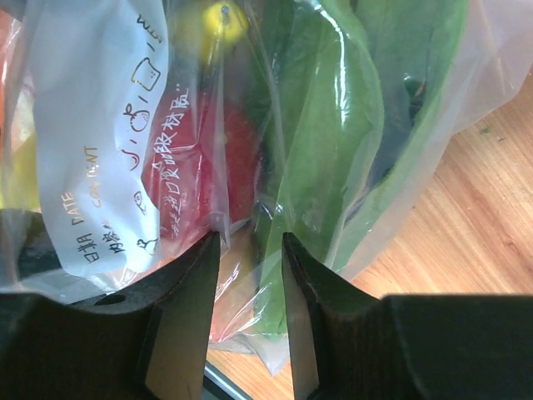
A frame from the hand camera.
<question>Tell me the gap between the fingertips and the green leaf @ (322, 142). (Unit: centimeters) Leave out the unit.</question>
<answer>5.7</answer>
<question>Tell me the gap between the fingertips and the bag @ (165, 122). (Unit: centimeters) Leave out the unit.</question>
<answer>6.3</answer>
